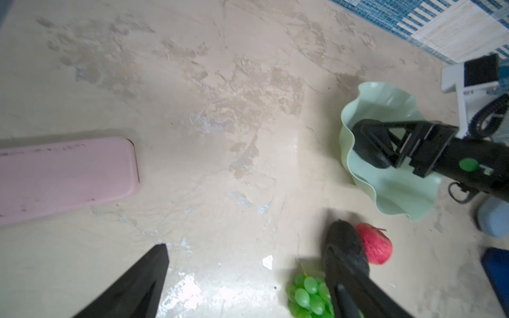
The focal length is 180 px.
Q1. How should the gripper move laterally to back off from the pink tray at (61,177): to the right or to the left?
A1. right

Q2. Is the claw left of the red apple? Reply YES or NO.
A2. YES

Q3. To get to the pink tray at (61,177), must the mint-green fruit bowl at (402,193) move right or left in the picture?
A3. left

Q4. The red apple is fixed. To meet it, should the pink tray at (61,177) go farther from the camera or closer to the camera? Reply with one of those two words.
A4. farther

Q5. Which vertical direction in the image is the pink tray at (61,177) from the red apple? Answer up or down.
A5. up

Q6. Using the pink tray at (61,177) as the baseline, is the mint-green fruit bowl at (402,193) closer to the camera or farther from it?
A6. farther

